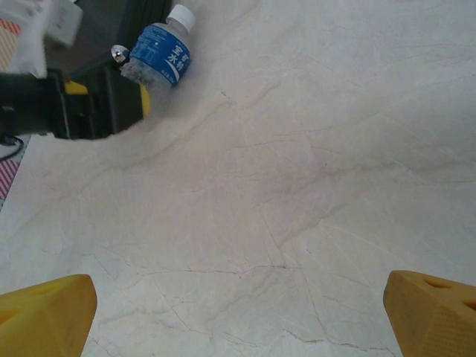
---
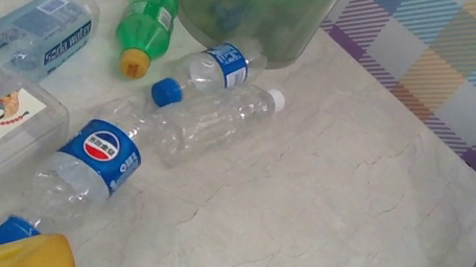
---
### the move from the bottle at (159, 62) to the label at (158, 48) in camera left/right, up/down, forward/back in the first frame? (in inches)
0.0 inches left, 0.6 inches up, 0.1 inches back.

